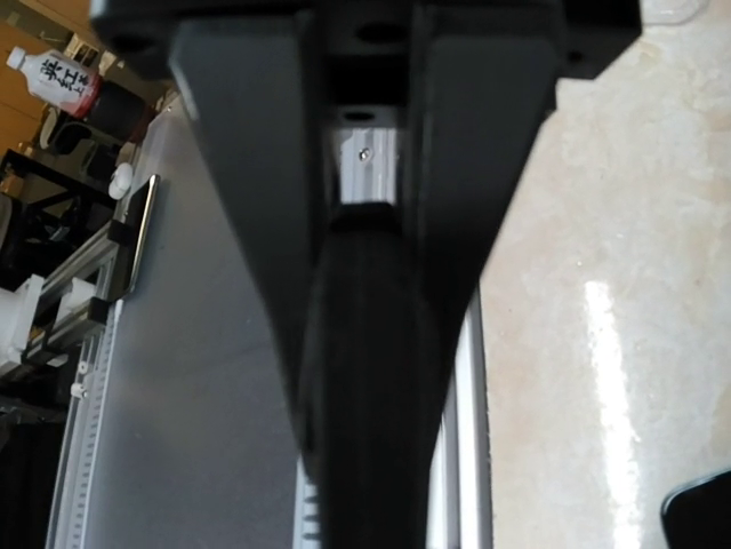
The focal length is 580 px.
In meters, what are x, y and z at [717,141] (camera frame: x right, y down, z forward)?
(0.162, -0.061, 0.237)

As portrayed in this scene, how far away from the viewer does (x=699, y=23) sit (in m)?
0.261

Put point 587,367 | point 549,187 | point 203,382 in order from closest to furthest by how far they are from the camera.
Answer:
point 587,367 → point 549,187 → point 203,382

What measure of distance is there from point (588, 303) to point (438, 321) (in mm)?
192

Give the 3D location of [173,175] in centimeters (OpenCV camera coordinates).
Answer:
(-23.0, -12.2, 69.3)

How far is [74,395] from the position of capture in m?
0.665

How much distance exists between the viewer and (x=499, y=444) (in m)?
0.264

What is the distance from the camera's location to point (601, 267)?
0.260 m

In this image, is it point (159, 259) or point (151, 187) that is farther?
point (151, 187)

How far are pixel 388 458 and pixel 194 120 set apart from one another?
2.09 inches

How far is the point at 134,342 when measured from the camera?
23.53 inches

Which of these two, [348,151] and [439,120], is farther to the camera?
[348,151]

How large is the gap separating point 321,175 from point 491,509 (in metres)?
0.219

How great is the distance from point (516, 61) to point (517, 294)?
0.223 m

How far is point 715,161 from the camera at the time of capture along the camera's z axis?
0.234 metres

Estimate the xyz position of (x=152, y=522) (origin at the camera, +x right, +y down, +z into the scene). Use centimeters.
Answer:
(-17.4, 20.6, 45.0)

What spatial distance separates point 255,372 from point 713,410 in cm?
30.5

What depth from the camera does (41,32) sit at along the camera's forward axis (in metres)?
4.588

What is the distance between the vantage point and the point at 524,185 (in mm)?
310

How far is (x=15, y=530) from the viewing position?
809mm

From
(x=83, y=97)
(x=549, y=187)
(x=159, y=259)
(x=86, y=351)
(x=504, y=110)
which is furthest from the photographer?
(x=83, y=97)

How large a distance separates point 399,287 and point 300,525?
0.303 m

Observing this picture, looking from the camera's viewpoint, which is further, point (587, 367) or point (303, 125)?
point (587, 367)
